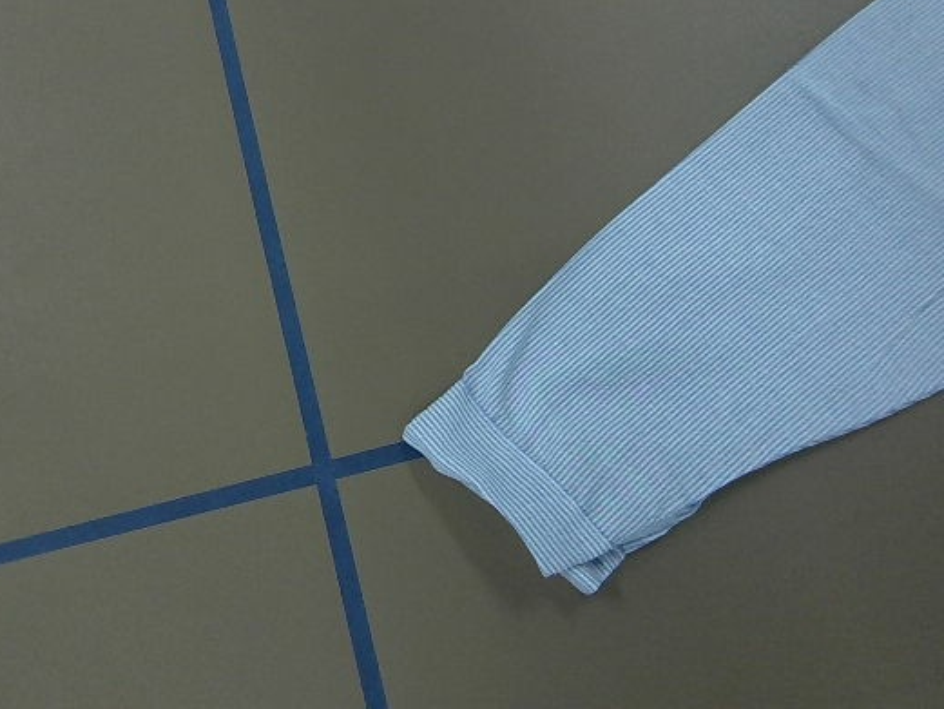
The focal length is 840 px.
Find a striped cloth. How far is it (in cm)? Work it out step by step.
Position in the image: (752, 314)
Opposite edges: (661, 181), (866, 423)
Apparent size = √((866 - 661)² + (423 - 181)²) = 317 px
True size ≈ 15.2 cm
Depth = focal length × true size / apparent size = 840 × 15.2 / 317 = 40.3 cm
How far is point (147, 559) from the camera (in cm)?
42.2
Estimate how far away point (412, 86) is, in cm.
46.9
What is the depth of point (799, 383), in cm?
41.1
